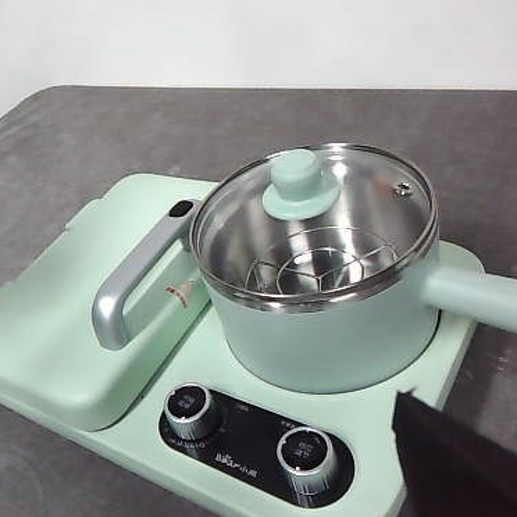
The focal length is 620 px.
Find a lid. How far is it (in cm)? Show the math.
Location: (313, 227)
Edge pixels: (196, 257), (433, 195)
Size in the image = sqrt((433 - 196)^2 + (257 - 195)^2) = 245 px
Physical size ≈ 15.1 cm
Depth = focal length * physical size / size in the image = 620 * 15.1 / 245 = 38.2 cm
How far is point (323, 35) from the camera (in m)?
0.781
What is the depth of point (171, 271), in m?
0.478
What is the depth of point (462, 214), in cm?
57.4
